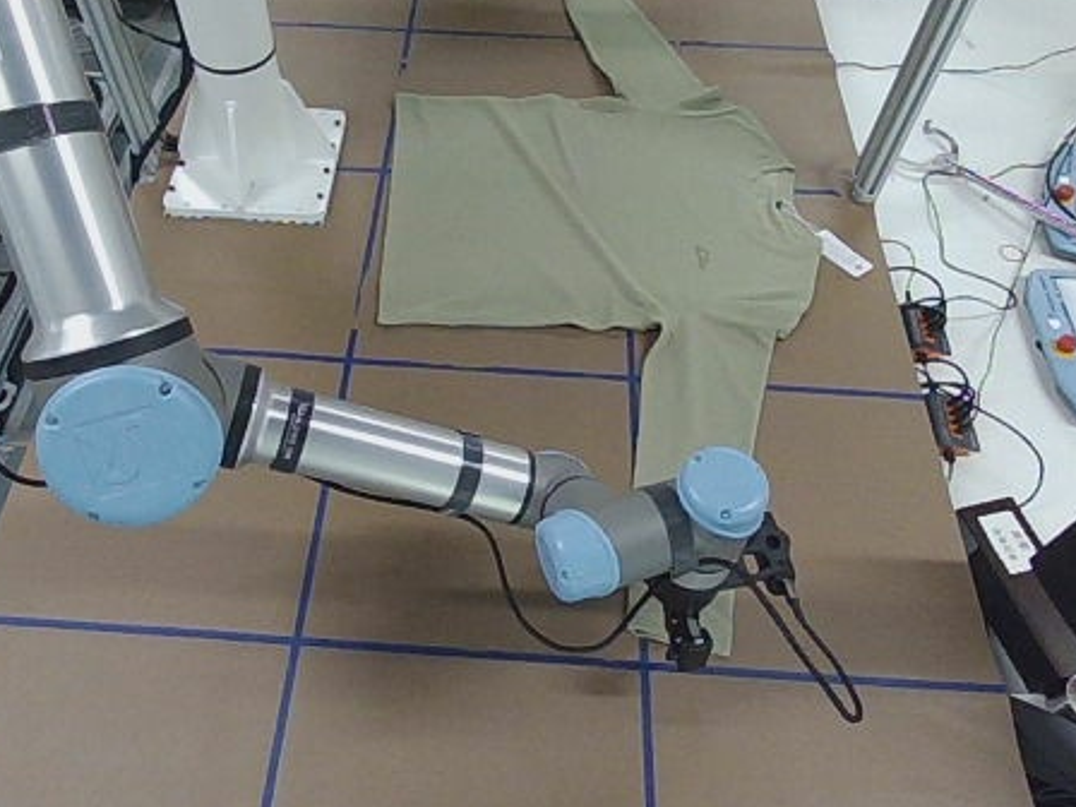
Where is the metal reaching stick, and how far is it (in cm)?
(988, 190), 160.5 cm
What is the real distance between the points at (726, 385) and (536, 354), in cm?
26.6
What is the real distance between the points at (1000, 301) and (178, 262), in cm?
131.8
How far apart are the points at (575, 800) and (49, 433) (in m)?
0.655
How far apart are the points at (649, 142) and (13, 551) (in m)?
1.151
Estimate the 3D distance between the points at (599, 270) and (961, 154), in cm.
82.4
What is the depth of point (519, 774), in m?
0.936
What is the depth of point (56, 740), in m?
0.958
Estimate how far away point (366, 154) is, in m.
1.506
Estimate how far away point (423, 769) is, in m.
0.942
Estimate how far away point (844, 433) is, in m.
1.187
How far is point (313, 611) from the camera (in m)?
1.042
